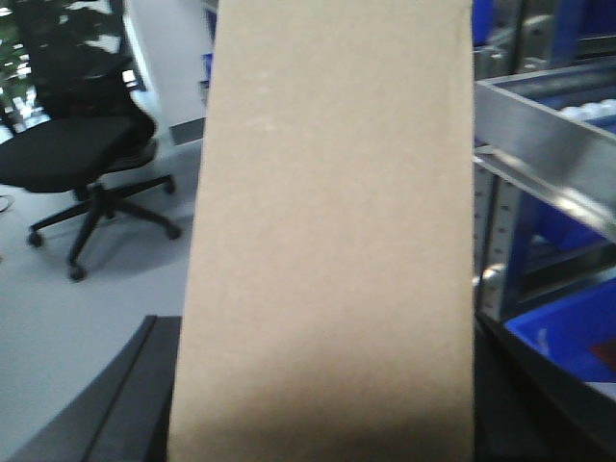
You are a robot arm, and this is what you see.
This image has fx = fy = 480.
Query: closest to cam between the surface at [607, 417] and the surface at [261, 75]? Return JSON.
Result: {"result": "surface at [607, 417]"}
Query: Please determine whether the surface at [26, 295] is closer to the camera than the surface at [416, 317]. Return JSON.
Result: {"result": false}
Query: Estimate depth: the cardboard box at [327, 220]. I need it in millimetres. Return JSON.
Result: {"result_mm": 79}
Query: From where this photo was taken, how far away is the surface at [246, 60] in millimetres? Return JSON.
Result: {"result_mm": 86}
